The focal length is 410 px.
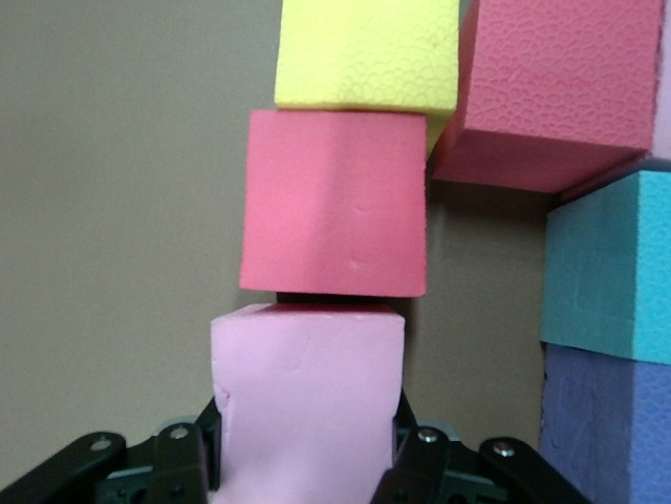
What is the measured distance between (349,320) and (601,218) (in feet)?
0.33

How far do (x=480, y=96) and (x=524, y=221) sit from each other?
2.97 inches

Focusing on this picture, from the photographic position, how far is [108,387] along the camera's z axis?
0.18 meters

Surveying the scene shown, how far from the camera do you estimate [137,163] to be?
0.634ft

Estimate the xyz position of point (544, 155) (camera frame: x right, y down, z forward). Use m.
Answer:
(0.074, -0.036, 0.145)

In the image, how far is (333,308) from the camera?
13.2 centimetres

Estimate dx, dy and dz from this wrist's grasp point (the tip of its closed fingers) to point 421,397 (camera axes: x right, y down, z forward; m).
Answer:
(0.047, 0.000, 0.014)

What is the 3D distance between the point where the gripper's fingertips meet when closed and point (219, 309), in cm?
6.2

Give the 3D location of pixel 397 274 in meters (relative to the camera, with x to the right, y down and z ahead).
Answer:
(0.018, 0.006, 0.127)

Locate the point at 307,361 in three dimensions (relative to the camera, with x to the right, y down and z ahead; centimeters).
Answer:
(-0.9, 3.1, 12.0)

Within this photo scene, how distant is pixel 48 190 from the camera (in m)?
0.19

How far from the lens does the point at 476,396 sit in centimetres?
17.8

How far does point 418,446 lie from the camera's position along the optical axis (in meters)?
0.11

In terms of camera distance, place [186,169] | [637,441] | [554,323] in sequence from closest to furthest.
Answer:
[637,441], [554,323], [186,169]

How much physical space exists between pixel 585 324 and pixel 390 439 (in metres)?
0.09

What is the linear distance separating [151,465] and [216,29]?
0.626 feet

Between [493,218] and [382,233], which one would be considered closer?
[382,233]

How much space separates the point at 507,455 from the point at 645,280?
7.1 centimetres

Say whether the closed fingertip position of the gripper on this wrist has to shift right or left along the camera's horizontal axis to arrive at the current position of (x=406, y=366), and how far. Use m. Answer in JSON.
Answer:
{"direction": "right", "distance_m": 0.040}

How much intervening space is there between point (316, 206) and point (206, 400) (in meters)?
0.11

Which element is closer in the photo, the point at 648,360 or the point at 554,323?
the point at 648,360

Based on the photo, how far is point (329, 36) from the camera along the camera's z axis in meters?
0.13

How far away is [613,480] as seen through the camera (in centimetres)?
12.7

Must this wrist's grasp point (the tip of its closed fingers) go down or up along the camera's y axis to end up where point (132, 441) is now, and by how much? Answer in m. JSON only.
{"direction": "down", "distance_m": 0.021}

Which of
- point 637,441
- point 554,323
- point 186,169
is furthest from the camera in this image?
point 186,169

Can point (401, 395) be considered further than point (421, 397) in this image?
No

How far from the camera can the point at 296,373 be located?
120mm
